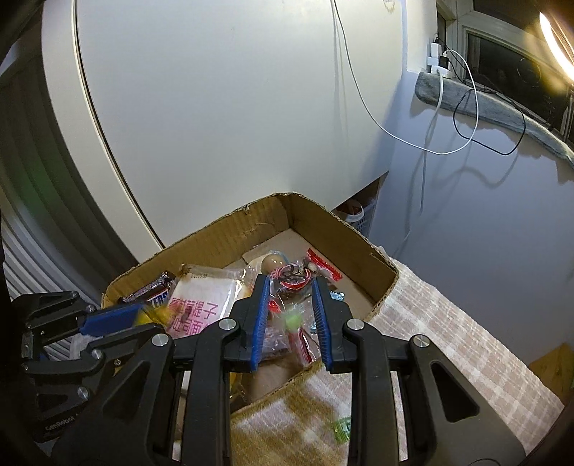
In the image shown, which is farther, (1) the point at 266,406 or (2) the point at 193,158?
(2) the point at 193,158

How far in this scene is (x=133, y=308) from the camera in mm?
117

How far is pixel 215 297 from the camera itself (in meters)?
0.160

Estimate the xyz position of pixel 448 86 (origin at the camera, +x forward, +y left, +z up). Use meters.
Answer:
(0.334, -0.374, 0.329)

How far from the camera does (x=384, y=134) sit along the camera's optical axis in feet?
1.641

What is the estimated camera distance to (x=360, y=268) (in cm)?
21.3

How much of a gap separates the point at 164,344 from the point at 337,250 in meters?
0.200

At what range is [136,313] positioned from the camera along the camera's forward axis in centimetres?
11.8

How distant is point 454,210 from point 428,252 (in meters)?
0.193

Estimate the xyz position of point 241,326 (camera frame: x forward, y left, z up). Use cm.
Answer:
(8.0, 1.8, -4.0)

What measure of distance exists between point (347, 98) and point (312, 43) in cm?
13.7

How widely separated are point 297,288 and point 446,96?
53.8 cm

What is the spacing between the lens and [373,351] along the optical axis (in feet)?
0.204

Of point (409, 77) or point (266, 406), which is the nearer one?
point (266, 406)

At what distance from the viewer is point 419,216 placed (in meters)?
0.615

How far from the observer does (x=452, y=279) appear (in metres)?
0.588

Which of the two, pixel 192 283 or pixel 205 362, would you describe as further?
pixel 192 283

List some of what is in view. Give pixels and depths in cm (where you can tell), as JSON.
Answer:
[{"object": "cardboard box", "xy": [323, 219], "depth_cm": 23.6}, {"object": "green sweet", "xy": [292, 319], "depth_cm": 18.4}, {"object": "green packet", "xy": [343, 428]}]
